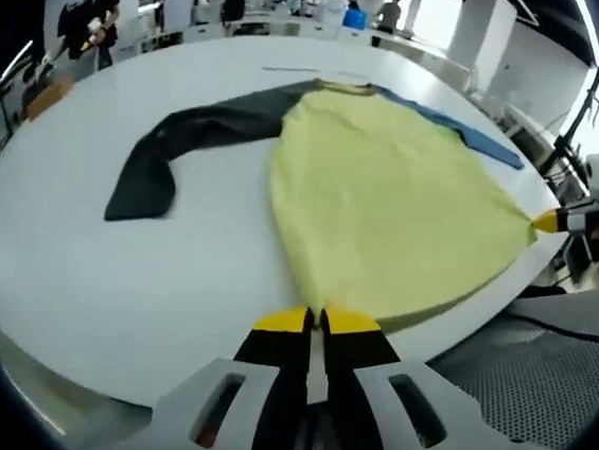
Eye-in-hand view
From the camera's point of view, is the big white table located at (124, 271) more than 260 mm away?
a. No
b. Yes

a

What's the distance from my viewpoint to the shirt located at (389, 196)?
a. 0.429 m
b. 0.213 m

b

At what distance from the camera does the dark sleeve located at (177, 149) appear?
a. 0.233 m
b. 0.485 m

a

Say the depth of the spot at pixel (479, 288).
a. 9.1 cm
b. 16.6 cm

b

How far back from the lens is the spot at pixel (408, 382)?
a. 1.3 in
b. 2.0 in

b

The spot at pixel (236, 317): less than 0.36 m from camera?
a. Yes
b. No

a

